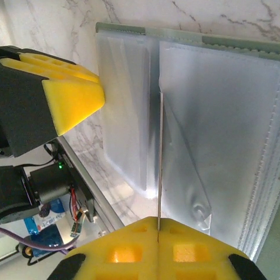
Which way is the holder near (251, 45) from the fingertips, left or right, and how far in centimetres? Use a full sentence.
The lateral move that lines the hand up with the holder near (251, 45) is 3.1 cm to the right.
On the wrist camera, does the arm need to shift up or down to be pointed dead at the holder near (251, 45)? Use a full sentence.
To point straight at the holder near (251, 45), the robot's hand shifts in its camera picture up.
how far is the holder near (251, 45) in front of gripper along the direction its pointing
[centimetres] Use a full sentence.
Projected onto the approach axis, the distance from the fingertips to the holder near (251, 45) comes to 1.4 cm.
